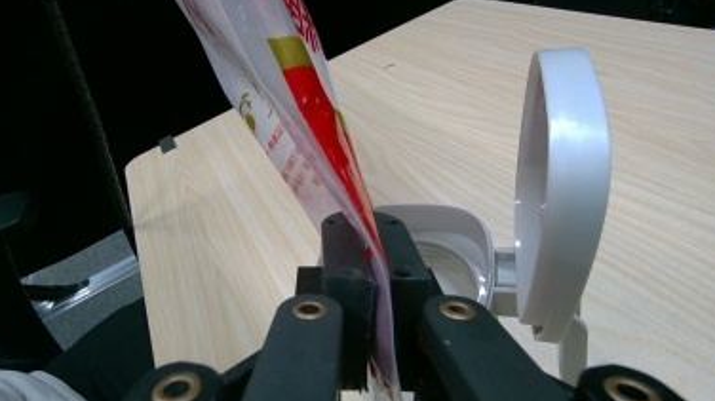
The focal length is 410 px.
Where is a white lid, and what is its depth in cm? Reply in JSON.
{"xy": [565, 149], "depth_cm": 9.3}
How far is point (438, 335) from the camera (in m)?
0.065
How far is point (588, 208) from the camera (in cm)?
9.2
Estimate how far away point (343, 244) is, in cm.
9.1
